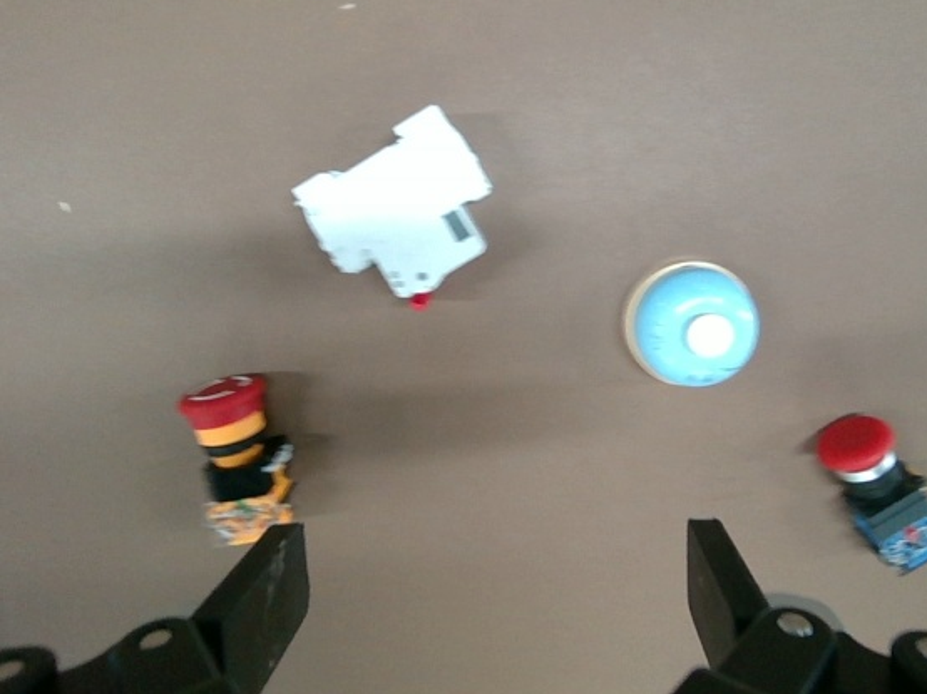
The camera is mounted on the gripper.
1. Give the along-axis distance from the fingertip plane to the white circuit breaker. A rough figure will do.
Something like 0.13 metres.
2. Would you say the red emergency-stop button is left or right of the gripper?
Hmm, left.
3. Is the tool tip left of the white circuit breaker?
No
